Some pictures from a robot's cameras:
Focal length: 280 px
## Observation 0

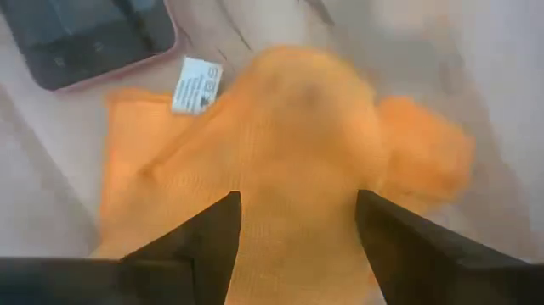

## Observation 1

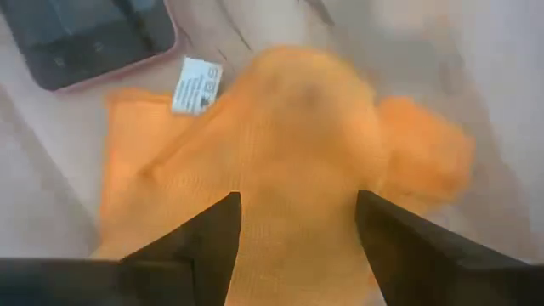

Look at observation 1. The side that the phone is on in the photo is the left.
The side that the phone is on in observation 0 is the left.
